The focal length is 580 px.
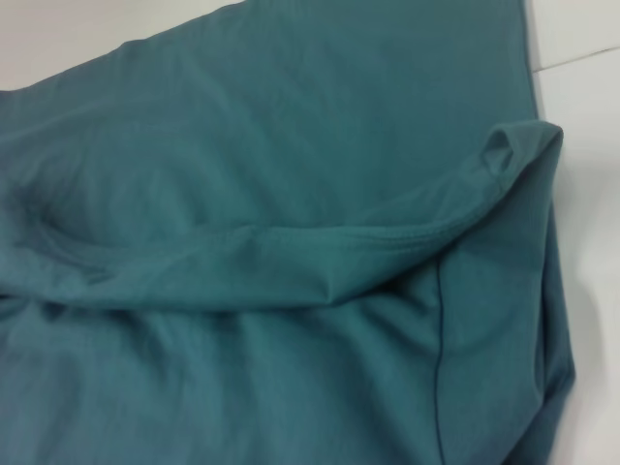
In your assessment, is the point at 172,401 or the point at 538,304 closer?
the point at 538,304

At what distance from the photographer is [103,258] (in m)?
0.378

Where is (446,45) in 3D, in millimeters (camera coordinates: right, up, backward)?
(82, 119, -370)

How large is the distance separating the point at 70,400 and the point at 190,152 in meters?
0.184

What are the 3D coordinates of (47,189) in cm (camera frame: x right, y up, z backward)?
(-21.3, 3.6, -47.2)

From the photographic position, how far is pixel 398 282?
27.6 centimetres

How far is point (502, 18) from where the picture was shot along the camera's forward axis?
1.192ft

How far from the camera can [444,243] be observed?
0.272 metres

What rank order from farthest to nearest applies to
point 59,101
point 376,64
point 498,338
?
point 59,101
point 376,64
point 498,338

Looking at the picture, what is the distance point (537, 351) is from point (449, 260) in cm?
5.8

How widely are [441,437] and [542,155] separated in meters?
0.137

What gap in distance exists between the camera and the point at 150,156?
0.437 metres

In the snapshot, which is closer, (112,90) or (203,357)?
(203,357)

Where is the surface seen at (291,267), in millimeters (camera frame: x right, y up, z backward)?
(-12, -17, -301)

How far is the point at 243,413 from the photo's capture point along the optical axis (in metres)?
0.260

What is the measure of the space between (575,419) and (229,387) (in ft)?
0.477

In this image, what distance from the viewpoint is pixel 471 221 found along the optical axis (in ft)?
0.880

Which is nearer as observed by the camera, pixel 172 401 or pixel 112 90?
pixel 172 401

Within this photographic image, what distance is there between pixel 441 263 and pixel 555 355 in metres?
0.066

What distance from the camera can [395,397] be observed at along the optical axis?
237mm

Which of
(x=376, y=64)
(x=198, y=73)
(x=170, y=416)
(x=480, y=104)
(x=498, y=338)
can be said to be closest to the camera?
(x=498, y=338)

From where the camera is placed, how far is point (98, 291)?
0.351 m

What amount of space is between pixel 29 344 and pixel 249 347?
160 mm
